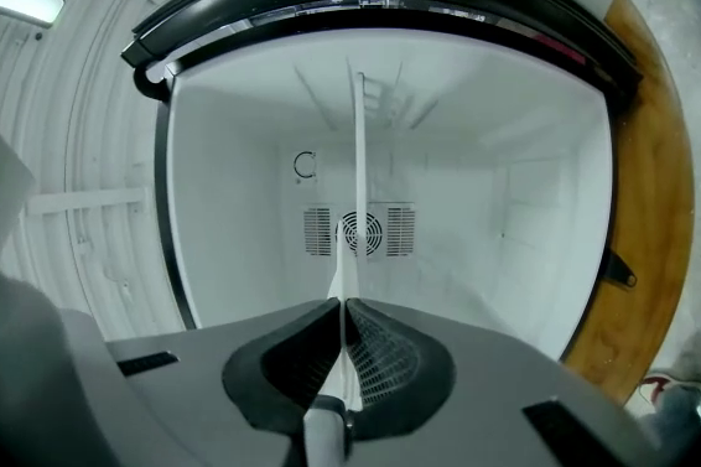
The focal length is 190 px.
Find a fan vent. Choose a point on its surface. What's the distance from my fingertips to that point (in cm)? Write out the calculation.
Where the fingertips would meet: at (330, 297), depth ~ 10.7 cm
Fan vent: at (316, 217), depth ~ 33.9 cm
Ahead = object depth - fingertip depth = 33.9 - 10.7 = 23.2 cm
Right of the fingertips ~ -3.9 cm
Down from the fingertips ~ -4.0 cm
Total distance = sqrt(ahead**2 + right**2 + down**2) = sqrt(23.2**2 + (-3.9)**2 + (-4.0)**2) = 23.9 cm
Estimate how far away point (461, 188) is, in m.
0.30
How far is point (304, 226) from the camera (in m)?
0.34
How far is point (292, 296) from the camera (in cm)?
36.2
